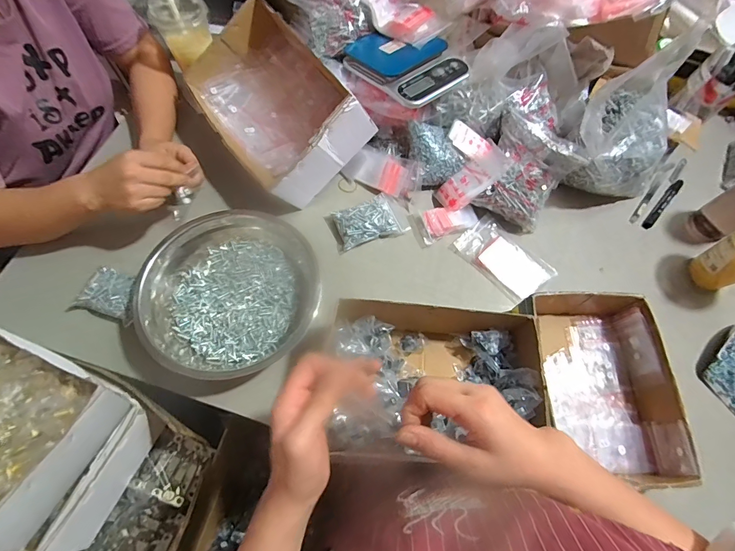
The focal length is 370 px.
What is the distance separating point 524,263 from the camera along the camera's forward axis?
611 millimetres

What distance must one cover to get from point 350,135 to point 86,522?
655mm

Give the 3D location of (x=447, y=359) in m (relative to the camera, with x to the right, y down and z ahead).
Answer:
(0.122, 0.127, 0.548)

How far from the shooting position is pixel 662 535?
0.975 feet

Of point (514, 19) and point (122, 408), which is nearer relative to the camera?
point (122, 408)

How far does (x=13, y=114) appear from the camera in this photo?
564mm

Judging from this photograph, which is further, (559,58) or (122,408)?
(559,58)

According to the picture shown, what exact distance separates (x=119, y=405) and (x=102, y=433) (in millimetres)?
37

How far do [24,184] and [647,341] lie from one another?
105.2cm

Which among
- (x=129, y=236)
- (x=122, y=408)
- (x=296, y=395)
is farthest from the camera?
(x=129, y=236)

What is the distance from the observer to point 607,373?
53.9 centimetres

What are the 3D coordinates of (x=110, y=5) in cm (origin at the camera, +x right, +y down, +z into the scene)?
(-42.7, -44.9, 63.4)

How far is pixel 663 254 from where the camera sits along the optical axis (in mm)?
634

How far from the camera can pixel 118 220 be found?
598mm

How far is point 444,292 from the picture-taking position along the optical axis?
0.603m

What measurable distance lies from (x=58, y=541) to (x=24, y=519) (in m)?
0.067

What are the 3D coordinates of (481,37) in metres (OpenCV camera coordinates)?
(0.209, -0.435, 0.683)

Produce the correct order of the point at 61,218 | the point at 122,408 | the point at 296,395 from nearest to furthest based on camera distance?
the point at 296,395
the point at 122,408
the point at 61,218

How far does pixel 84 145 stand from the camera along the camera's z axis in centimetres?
70.0

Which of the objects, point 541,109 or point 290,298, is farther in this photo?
point 541,109

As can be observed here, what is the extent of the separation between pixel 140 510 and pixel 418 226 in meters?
0.630

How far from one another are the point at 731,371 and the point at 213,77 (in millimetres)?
979

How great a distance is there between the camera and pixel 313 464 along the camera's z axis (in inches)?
11.47
